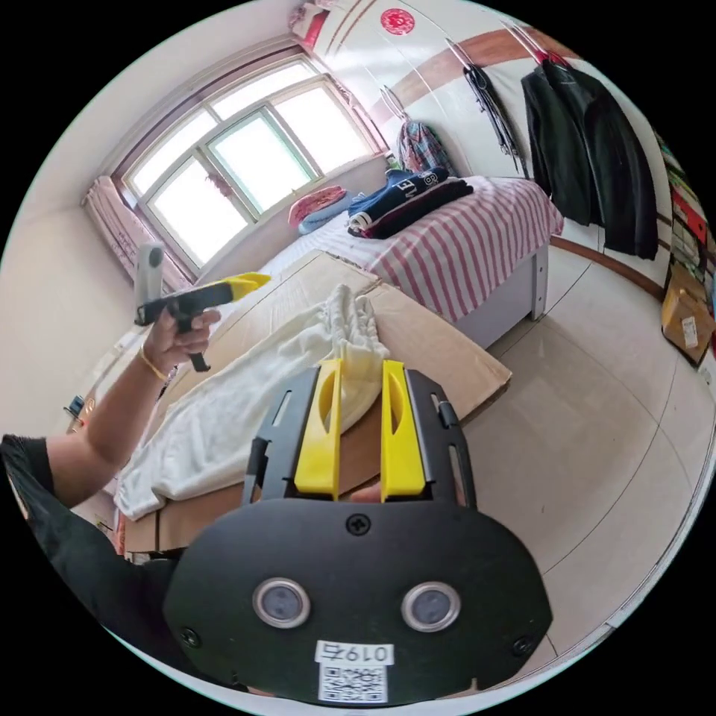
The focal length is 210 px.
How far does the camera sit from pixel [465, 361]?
10.1 inches.
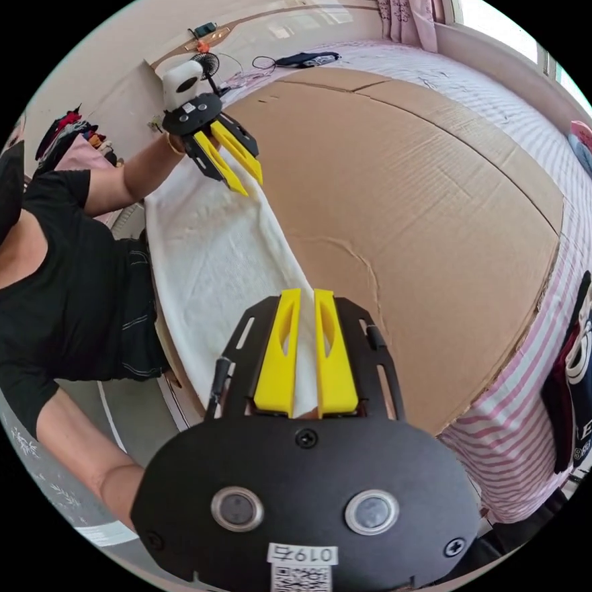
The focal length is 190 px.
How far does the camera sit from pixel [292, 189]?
15.1 inches.
